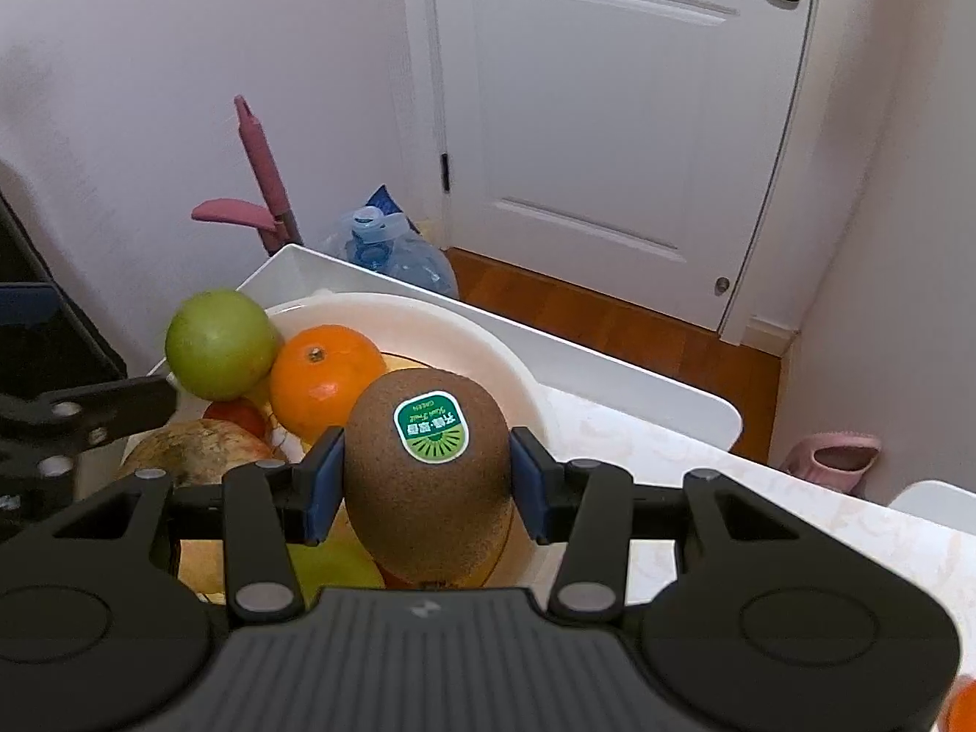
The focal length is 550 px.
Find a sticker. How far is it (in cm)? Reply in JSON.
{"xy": [430, 422], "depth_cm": 12.7}
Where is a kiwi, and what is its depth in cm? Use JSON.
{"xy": [425, 494], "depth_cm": 11.8}
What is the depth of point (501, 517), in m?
0.129
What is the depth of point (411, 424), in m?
0.126
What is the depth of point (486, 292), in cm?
142.6
